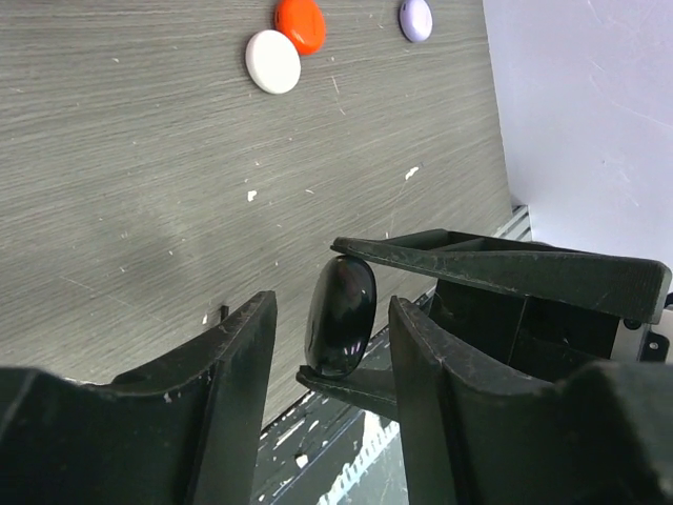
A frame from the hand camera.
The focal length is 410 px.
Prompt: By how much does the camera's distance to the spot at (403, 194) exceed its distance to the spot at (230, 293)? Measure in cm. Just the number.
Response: 16.4

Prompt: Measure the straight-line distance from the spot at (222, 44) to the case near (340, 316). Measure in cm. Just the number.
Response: 27.0

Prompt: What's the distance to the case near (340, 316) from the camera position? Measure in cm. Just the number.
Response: 14.5

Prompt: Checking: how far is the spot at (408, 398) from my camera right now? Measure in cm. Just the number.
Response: 10.8

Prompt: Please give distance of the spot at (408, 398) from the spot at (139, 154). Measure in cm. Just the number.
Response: 25.1

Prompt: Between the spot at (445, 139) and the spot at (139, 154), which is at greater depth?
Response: spot at (445, 139)

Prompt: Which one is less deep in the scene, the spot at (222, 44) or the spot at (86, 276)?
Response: spot at (86, 276)

